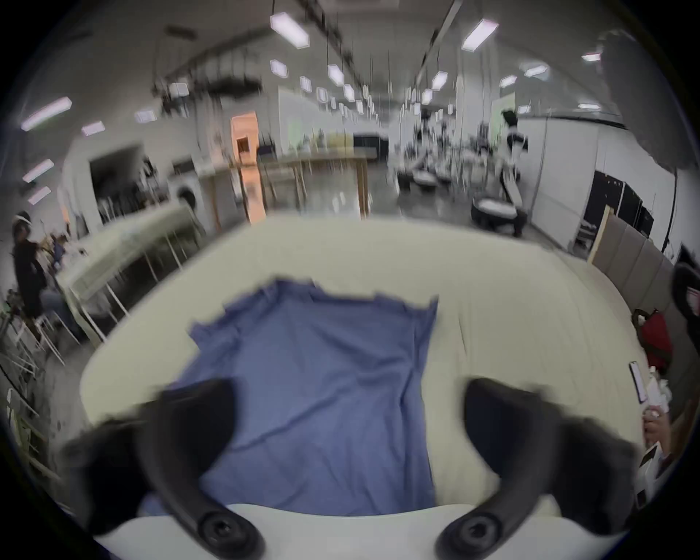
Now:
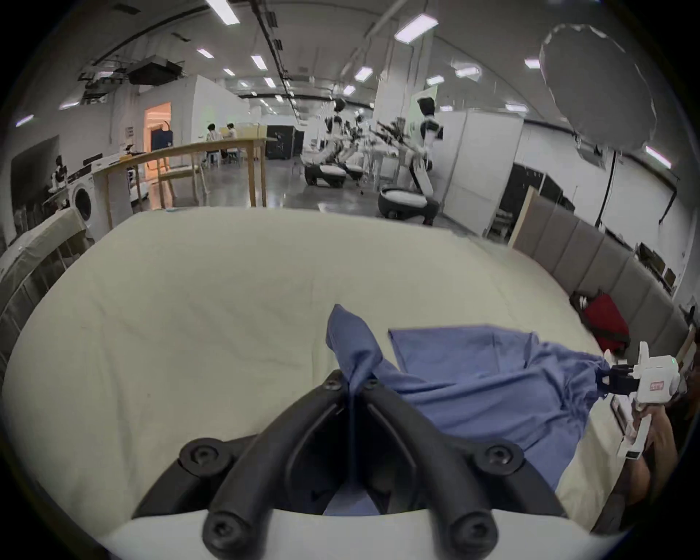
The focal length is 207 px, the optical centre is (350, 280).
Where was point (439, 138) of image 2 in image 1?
[525, 149]
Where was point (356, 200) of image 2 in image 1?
[448, 206]
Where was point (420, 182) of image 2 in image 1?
[510, 193]
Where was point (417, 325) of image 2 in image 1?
[520, 318]
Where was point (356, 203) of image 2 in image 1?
[449, 209]
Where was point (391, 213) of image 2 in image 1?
[483, 221]
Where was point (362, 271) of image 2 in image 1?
[482, 278]
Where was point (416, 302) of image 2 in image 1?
[519, 303]
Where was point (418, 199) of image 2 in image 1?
[509, 211]
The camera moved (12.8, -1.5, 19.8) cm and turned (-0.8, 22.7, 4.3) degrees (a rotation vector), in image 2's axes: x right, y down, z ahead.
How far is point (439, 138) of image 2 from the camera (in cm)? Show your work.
Match in image 1: (525, 149)
Lens distortion: too large to triangulate
Depth ~ 182.2 cm
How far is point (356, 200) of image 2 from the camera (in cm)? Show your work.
Match in image 1: (448, 206)
Lens distortion: too large to triangulate
Depth ~ 289.9 cm
